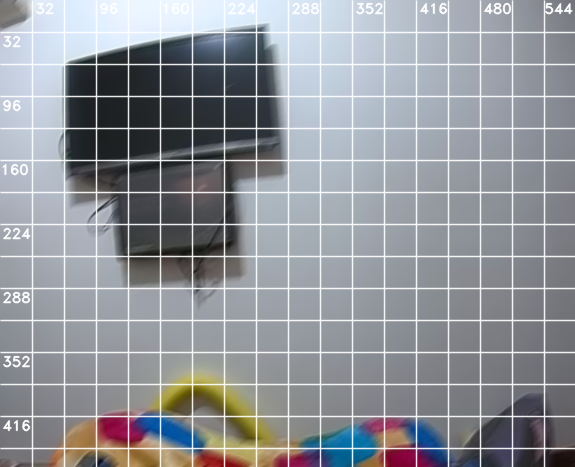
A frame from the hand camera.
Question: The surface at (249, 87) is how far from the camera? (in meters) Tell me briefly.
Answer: Roughly 1.58 metres.

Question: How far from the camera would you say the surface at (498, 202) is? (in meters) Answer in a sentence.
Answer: The camera is 1.63 metres from the surface at (498, 202).

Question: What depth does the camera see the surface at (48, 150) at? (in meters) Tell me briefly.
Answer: 1.67 metres from the camera.

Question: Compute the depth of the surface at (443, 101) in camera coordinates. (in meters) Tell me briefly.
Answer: About 1.64 metres.

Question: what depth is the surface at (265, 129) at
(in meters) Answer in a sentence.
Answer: The camera is 1.58 metres from the surface at (265, 129).

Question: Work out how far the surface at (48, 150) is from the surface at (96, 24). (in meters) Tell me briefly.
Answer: Close to 0.52 metres.

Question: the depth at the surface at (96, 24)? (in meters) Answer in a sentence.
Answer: It's 1.68 metres away.

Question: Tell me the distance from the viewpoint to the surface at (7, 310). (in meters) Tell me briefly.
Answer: Somewhere near 1.65 metres.

